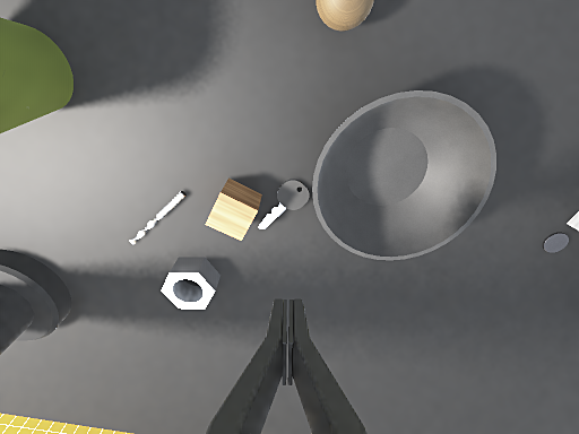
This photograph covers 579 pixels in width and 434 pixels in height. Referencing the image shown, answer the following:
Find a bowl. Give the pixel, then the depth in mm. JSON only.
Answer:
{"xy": [404, 175], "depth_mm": 208}

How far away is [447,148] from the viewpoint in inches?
7.47

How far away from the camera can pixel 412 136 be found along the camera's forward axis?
0.639ft

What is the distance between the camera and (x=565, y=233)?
0.232 metres

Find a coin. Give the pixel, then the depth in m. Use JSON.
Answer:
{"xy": [555, 242], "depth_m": 0.233}

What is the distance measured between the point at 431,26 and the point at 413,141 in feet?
0.214

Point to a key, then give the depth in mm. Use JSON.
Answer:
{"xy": [287, 200], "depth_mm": 219}

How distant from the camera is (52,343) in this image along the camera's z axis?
0.985ft

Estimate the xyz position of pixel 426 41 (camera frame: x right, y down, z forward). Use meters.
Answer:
(0.081, -0.103, 0.173)

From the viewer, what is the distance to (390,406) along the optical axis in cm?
34.1

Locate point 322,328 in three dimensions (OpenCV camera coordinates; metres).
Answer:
(0.032, 0.107, 0.284)

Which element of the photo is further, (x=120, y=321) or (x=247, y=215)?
(x=120, y=321)

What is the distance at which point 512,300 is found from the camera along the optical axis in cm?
26.4

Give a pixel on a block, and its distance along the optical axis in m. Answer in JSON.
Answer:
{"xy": [234, 209], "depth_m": 0.196}

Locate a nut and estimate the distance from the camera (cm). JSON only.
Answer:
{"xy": [187, 291], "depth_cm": 25.4}

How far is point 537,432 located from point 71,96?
586 millimetres

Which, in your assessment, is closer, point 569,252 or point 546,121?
point 546,121

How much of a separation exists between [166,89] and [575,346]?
1.402 feet

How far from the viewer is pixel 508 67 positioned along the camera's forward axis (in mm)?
179

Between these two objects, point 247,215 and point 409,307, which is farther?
point 409,307

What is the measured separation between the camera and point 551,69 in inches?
7.05

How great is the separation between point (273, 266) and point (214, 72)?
15.1 cm
